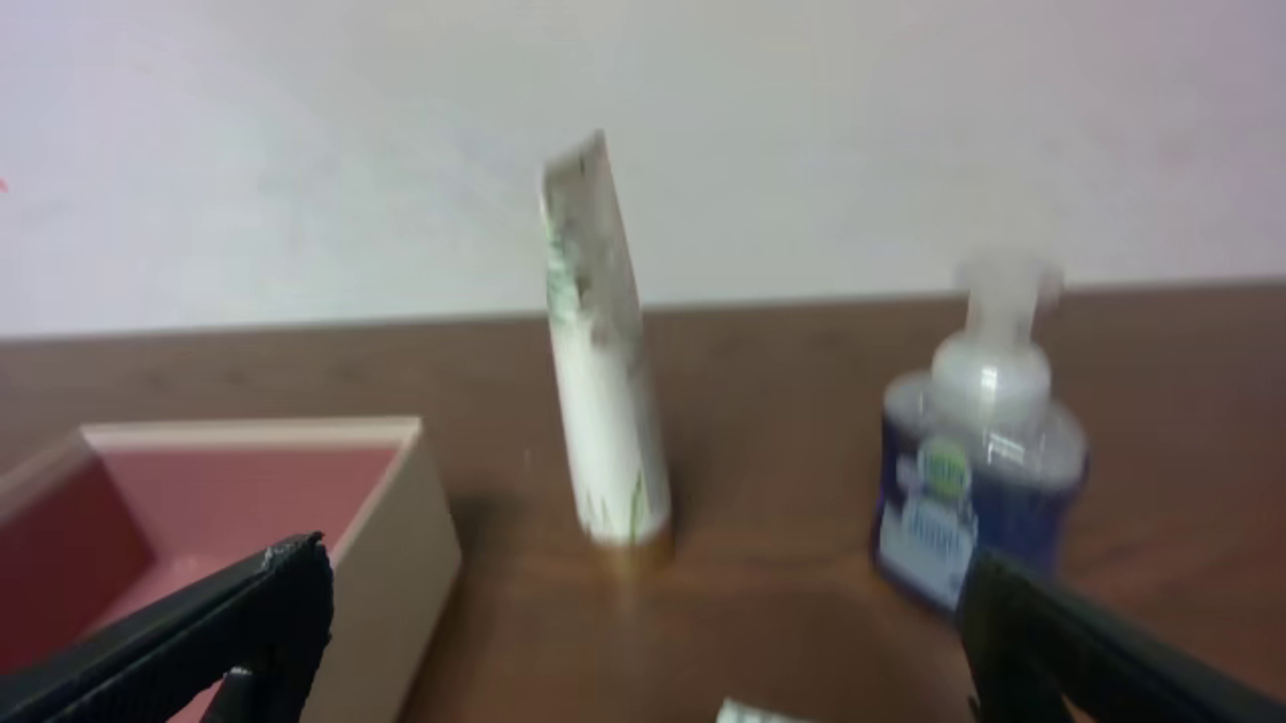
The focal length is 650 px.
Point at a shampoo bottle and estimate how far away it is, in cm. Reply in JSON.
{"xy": [985, 442], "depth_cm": 24.5}
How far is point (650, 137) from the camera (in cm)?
54.9
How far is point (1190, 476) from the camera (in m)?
0.359
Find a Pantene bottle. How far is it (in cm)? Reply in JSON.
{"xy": [595, 322], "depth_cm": 26.1}
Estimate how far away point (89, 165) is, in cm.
61.4
